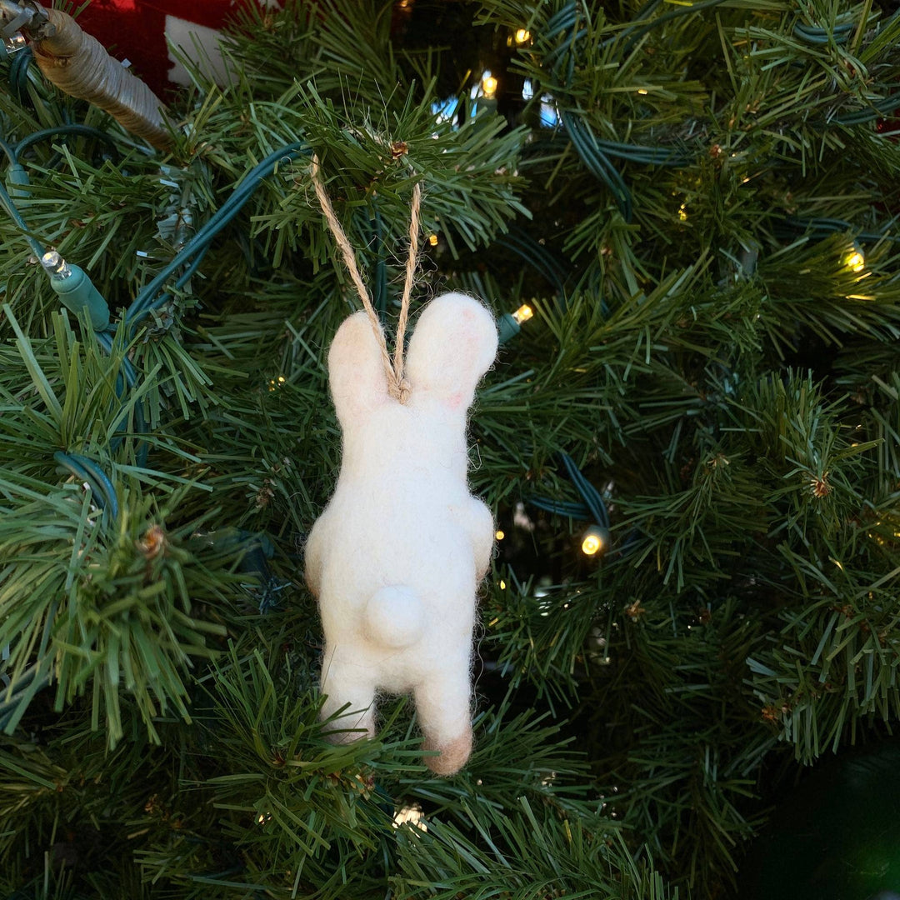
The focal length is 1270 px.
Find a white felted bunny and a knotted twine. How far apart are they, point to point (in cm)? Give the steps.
White felted bunny: at (403, 527), depth ≈ 33.8 cm
Knotted twine: at (363, 294), depth ≈ 34.7 cm
Offset across the image ≈ 6.4 cm
Depth offset = 34.7 − 33.8 = 0.9 cm
Distance = √(offset across the image² + depth offset²) = √(6.4² + 0.9²) = 6.5 cm
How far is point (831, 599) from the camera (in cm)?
38.5
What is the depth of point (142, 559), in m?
0.278
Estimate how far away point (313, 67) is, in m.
0.426
